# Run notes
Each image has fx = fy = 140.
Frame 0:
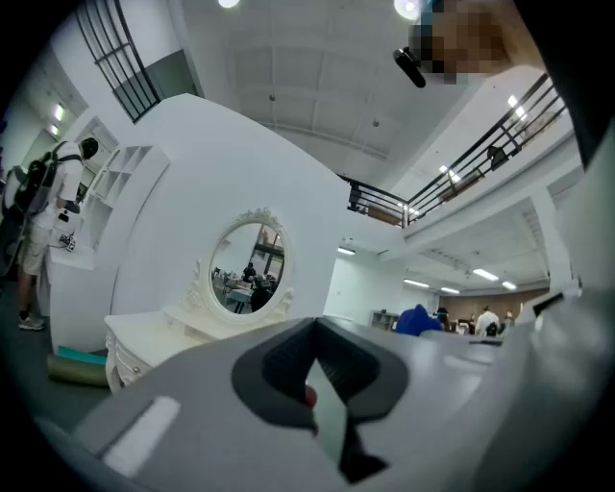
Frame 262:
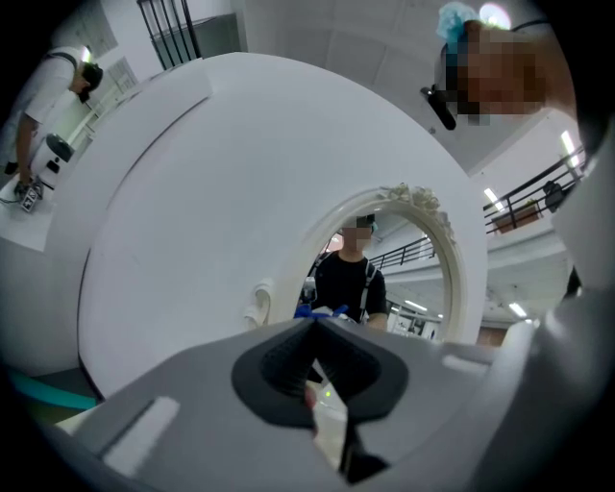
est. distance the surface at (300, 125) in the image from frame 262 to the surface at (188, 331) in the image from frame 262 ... 2.4ft
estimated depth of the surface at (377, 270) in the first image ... 12.0ft
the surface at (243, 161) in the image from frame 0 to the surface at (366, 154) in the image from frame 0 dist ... 14.7ft
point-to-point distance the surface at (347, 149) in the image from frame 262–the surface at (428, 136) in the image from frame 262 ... 2.1ft
